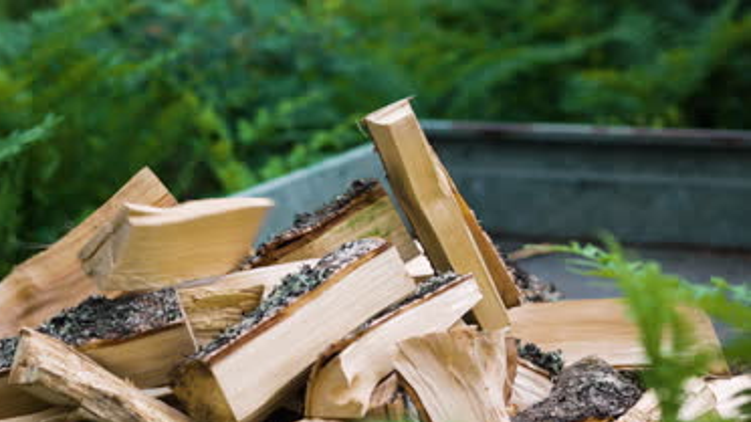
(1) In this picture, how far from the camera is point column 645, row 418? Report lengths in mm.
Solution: Its depth is about 1648 millimetres.
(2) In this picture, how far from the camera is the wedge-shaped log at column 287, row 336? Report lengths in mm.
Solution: Its depth is about 1608 millimetres.
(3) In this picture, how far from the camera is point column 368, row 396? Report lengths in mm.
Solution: Its depth is about 1588 millimetres.
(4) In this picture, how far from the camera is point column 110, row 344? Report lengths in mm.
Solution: Its depth is about 1642 millimetres.
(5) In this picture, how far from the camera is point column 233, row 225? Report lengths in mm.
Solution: Its depth is about 1814 millimetres.
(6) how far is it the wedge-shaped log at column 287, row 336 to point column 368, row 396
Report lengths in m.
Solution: Looks like 0.108 metres.
